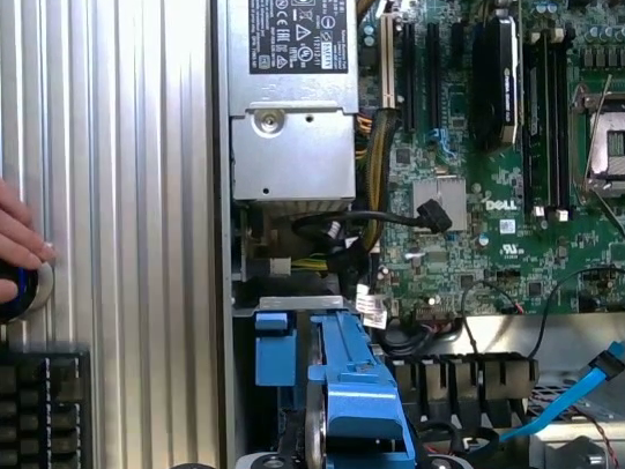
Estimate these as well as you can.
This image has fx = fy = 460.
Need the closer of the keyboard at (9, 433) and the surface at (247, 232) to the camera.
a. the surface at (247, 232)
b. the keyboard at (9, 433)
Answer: a. the surface at (247, 232)
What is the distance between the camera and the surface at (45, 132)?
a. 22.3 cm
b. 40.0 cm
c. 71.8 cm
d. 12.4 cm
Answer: b. 40.0 cm
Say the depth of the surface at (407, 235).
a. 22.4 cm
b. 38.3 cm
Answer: b. 38.3 cm
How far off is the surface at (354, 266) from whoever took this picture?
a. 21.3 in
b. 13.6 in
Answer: b. 13.6 in
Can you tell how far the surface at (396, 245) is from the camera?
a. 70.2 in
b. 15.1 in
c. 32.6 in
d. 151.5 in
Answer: b. 15.1 in
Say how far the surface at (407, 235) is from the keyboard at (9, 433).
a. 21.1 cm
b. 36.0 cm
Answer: b. 36.0 cm
